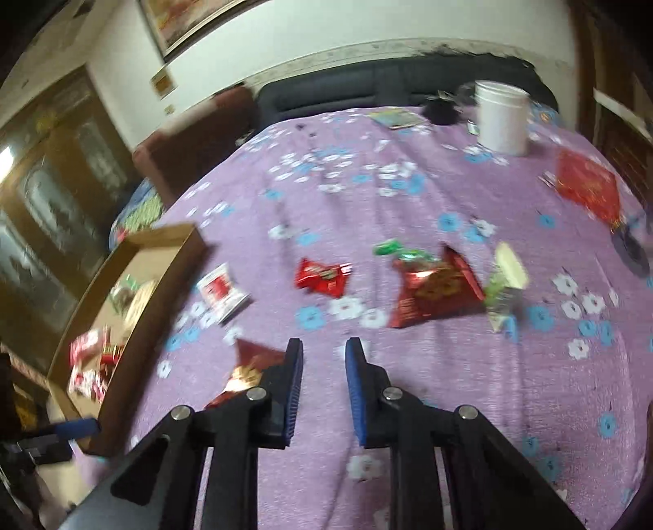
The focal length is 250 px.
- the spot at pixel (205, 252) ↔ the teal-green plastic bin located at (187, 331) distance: can't see any teal-green plastic bin
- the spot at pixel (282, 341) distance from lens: 19.2 centimeters
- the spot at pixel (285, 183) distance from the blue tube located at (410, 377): blue tube not visible
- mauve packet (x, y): no mauve packet visible
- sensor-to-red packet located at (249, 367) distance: 15.6 centimeters
